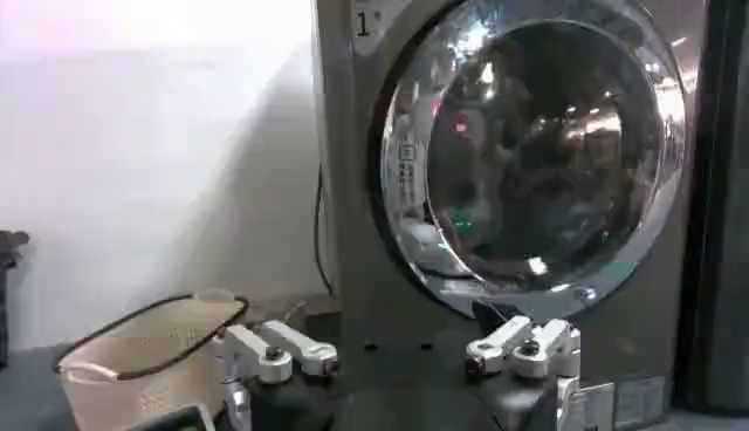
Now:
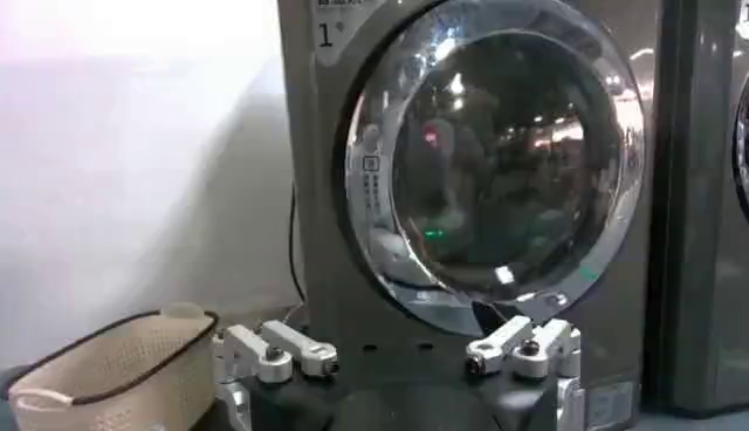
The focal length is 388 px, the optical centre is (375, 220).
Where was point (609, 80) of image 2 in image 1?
[649, 67]
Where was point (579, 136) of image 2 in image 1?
[616, 127]
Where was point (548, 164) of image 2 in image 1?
[580, 156]
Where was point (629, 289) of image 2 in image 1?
[662, 284]
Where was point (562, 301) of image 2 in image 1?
[591, 296]
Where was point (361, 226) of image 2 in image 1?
[394, 215]
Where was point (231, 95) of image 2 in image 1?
[260, 85]
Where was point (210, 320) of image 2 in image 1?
[240, 305]
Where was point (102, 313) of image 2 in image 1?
[137, 295]
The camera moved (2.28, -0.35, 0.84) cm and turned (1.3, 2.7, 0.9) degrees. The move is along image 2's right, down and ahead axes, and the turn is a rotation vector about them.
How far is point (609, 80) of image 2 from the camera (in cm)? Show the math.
Match in image 1: (649, 67)
Lens distortion: small
With the camera's turn undone = (649, 67) rotated by (-1.3, -2.7, -0.9) degrees = (618, 78)
Parallax in x = 618 - 609 = 9 px, too small to triangulate
Estimated depth ≈ 65.6 cm
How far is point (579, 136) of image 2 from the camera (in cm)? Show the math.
Match in image 1: (616, 127)
Lens distortion: small
With the camera's turn undone = (616, 127) rotated by (-1.3, -2.7, -0.9) degrees = (589, 135)
Parallax in x = 589 - 579 = 10 px
Pixels from centre = 589 - 375 = 214 px
Depth = (focal length * move right - pixels from centre * move ahead) / parallax = (388 * 2.28 - 214 * 0.84) / 10 = (884.64 - 179.76) / 10 = 704.88 / 10 = 70.5 cm
